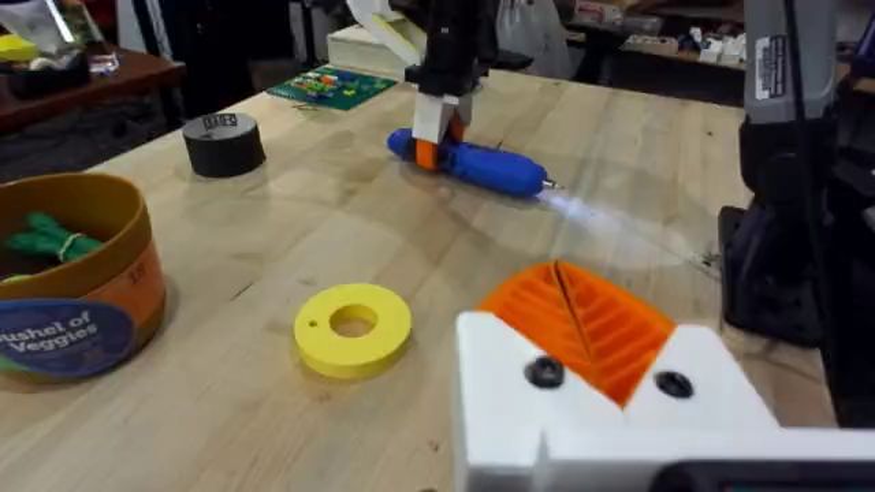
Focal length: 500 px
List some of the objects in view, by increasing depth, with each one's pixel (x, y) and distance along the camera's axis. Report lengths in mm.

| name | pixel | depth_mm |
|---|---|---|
| brown basket | [125, 272] | 328 |
| yellow ring | [324, 351] | 354 |
| green toy vegetable | [47, 237] | 370 |
| black tape roll | [229, 145] | 575 |
| green puzzle board | [367, 88] | 851 |
| white plastic bag | [533, 29] | 1542 |

